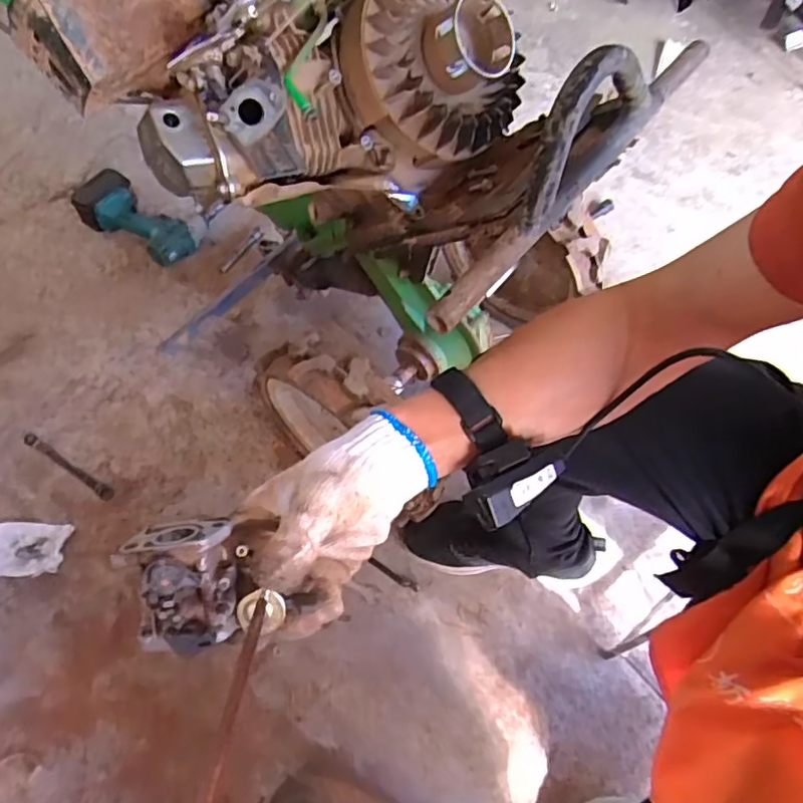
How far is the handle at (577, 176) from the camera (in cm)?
46.5
